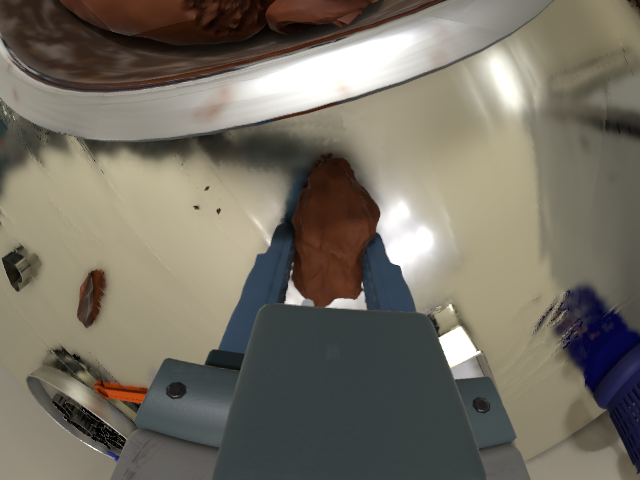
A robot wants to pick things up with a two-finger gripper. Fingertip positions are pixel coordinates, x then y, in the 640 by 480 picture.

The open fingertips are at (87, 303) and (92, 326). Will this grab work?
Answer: No

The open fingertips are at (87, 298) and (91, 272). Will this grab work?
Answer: No

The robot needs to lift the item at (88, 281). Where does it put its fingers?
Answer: [[71, 292], [110, 304]]

